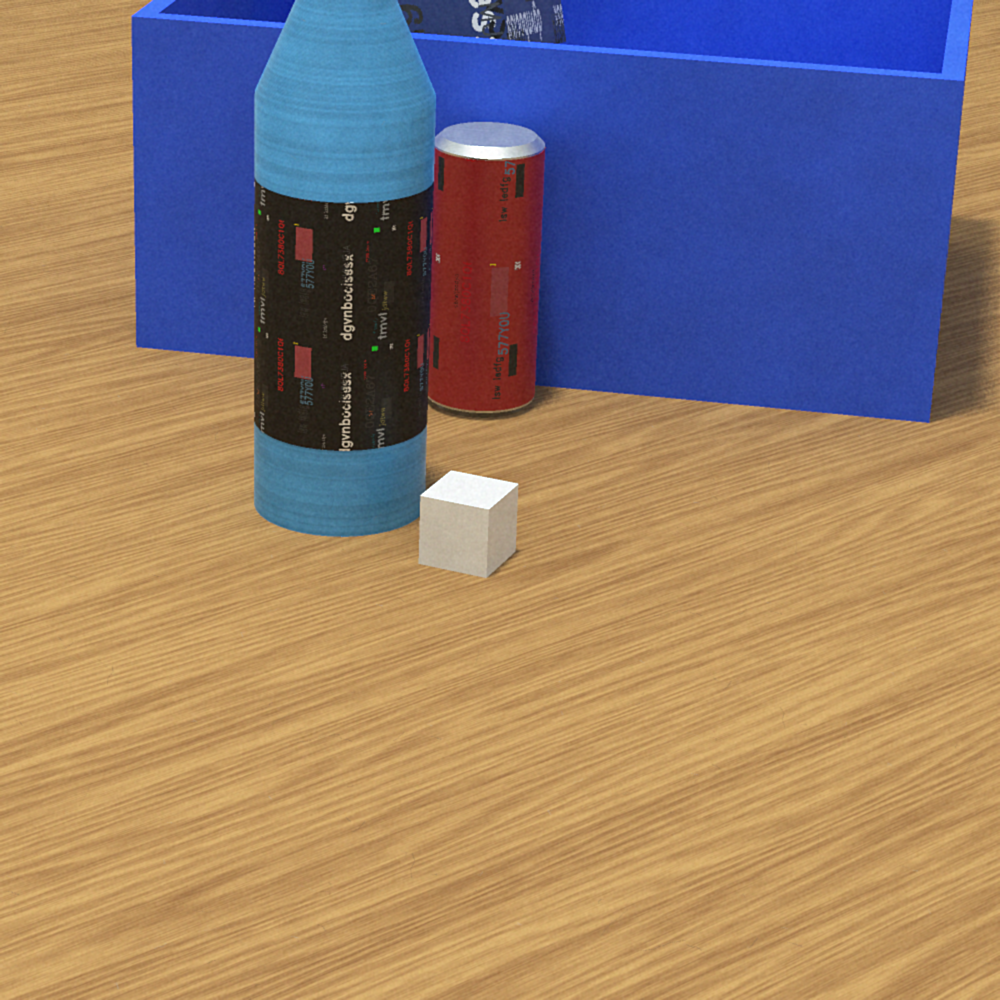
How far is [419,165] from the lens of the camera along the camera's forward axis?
117.4 cm

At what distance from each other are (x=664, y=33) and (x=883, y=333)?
33.2cm

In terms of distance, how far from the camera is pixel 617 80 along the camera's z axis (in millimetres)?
1337

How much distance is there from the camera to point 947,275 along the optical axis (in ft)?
5.218

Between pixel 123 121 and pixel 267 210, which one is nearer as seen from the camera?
pixel 267 210

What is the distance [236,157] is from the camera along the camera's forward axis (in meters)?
1.385

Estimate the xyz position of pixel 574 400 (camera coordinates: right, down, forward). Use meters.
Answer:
(0.037, -0.049, 1.385)

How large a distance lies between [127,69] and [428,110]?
2.711 feet

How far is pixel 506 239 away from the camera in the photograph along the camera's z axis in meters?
1.321

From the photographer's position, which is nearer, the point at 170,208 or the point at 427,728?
the point at 427,728

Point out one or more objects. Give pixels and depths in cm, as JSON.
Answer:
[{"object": "block", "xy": [468, 523], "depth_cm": 118.0}]

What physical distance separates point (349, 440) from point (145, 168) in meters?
0.262

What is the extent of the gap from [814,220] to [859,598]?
0.789 feet

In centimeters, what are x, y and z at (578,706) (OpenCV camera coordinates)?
(3.0, 7.9, 107.9)

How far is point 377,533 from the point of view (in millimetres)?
1224

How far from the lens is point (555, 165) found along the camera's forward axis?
53.47 inches

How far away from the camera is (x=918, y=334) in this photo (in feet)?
4.454

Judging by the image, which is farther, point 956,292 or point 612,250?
point 956,292
